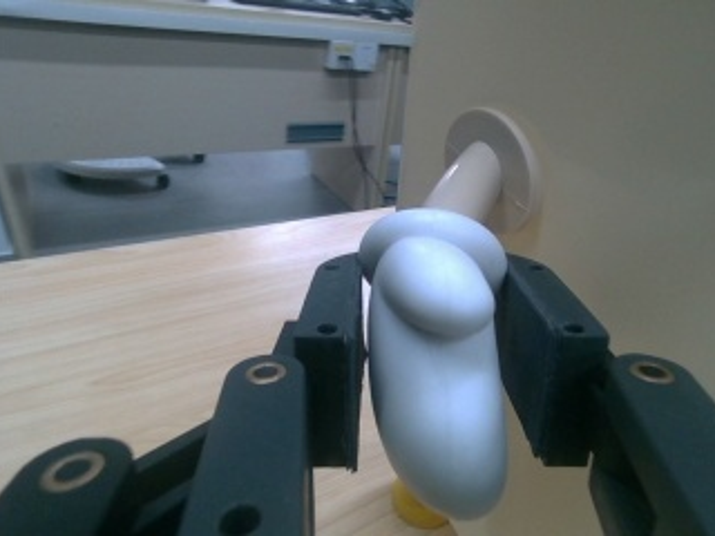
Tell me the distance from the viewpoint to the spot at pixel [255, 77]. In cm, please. 143.0
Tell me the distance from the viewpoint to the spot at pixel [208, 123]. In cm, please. 144.0
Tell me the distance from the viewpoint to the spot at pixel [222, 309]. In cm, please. 40.4
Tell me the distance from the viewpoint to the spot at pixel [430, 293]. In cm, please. 8.3
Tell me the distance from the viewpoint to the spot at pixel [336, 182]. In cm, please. 205.8
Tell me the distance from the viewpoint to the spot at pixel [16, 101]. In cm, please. 121.6
